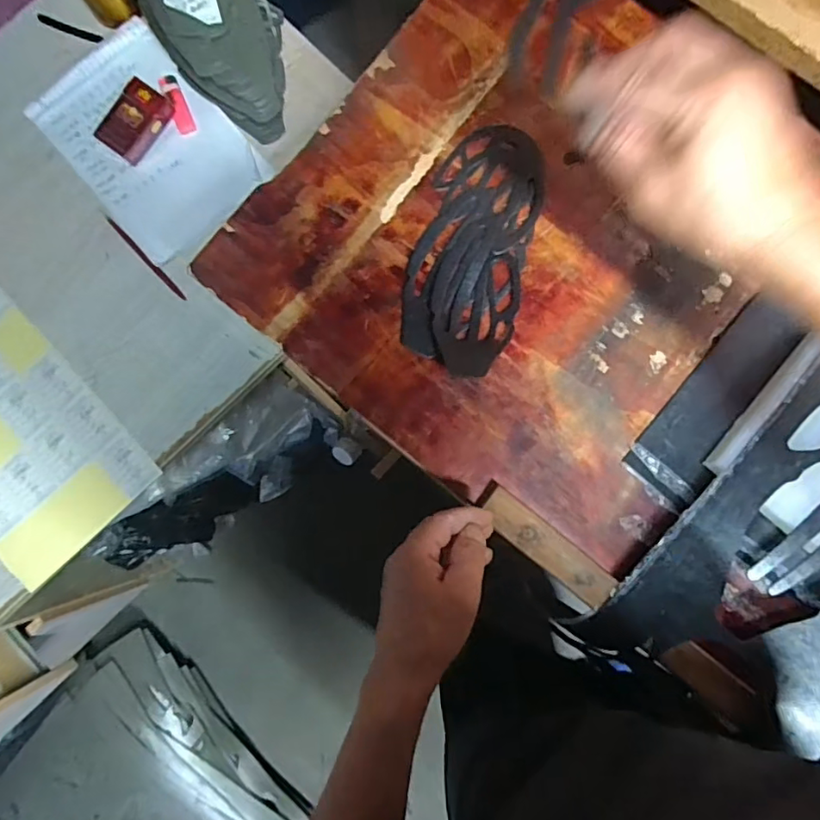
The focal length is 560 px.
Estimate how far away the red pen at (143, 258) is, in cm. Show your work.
Edge pixels: (107, 220), (186, 300)
Physical size across the line of sight ≈ 13.8 cm
Size in pixels = √((186 − 107)² + (300 − 220)²) = 112 px
Distance = focal length × physical size / size in pixels = 560 × 13.8 / 112 = 69.0 cm
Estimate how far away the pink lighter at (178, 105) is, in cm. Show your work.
Edge pixels: (165, 76), (190, 134)
Physical size across the line of sight ≈ 8.0 cm
Size in pixels = √((190 − 165)² + (134 − 76)²) = 63 px
Distance = focal length × physical size / size in pixels = 560 × 8.0 / 63 = 71.1 cm
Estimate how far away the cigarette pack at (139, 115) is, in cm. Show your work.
Edge pixels: (157, 90), (114, 152)
Physical size across the line of sight ≈ 9.2 cm
Size in pixels = √((157 − 114)² + (152 − 90)²) = 75 px
Distance = focal length × physical size / size in pixels = 560 × 9.2 / 75 = 68.7 cm
